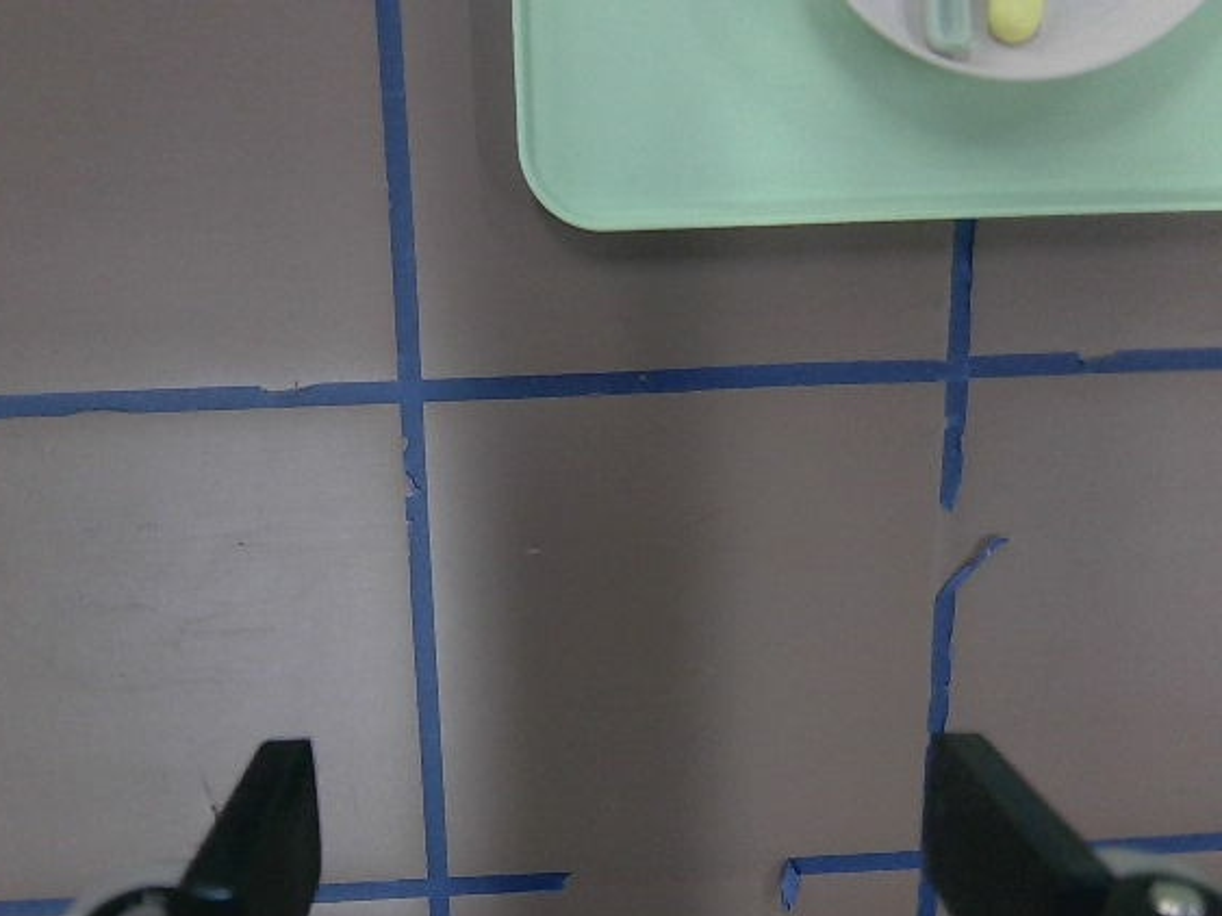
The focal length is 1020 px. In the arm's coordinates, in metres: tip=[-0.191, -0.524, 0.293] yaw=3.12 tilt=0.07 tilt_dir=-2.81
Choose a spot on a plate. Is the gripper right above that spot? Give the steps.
Plate: at (1088, 33)
Spot straight below the gripper: (546, 486)
Error right in the image ≈ 0.223 m
Error up in the image ≈ 0.180 m
Image right, in the arm's axes = (cos(yaw), sin(yaw)) = (cos(3.12), sin(3.12)) = (-1.000, 0.022)
Image up, in the arm's axes = (-sin(yaw), cos(yaw)) = (-0.022, -1.000)
Move = error right × image right + error up × image up = 0.223 × (-1.000, 0.022) + 0.180 × (-0.022, -1.000) = (-0.227, -0.175) m
Goal = tip + move = (-0.191, -0.524) + (-0.227, -0.175) = (-0.418, -0.699) m
Length of the move = √((-0.227)² + (-0.175)²) = 0.287 m
Lined up (within 0.02 m)? 0.287 ≥ 0.02, so no
